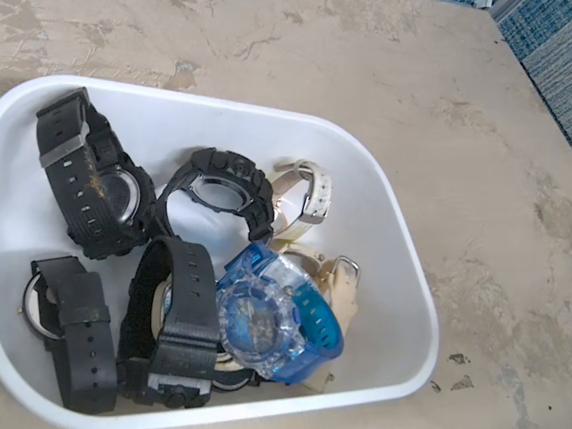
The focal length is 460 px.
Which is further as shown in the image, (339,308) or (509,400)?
(509,400)

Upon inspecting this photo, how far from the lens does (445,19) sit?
676 mm

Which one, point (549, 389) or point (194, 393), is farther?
point (549, 389)

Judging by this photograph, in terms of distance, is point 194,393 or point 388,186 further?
point 388,186

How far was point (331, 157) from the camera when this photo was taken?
0.329 m

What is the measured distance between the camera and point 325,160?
330mm

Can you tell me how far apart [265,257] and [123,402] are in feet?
0.318

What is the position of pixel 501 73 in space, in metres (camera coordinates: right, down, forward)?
(0.248, -0.154, 0.681)

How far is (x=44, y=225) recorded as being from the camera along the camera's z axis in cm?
23.5

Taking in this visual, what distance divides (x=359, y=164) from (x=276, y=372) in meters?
0.169

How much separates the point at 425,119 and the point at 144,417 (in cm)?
44.1

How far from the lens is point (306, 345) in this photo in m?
0.196

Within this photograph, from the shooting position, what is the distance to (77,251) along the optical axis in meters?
0.239

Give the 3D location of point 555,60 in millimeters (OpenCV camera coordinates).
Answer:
(323, -174, 726)

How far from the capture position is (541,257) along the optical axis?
516 millimetres

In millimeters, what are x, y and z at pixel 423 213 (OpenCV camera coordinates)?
(112, 2, 449)

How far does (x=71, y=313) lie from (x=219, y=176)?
12.0cm

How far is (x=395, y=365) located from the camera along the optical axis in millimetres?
275

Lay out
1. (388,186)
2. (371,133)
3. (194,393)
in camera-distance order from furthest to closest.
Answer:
(371,133)
(388,186)
(194,393)

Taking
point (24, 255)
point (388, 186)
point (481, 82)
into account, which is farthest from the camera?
point (481, 82)

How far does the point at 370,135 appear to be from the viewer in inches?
18.25

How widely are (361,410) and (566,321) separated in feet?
0.875

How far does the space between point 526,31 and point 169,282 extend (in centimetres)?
68.3
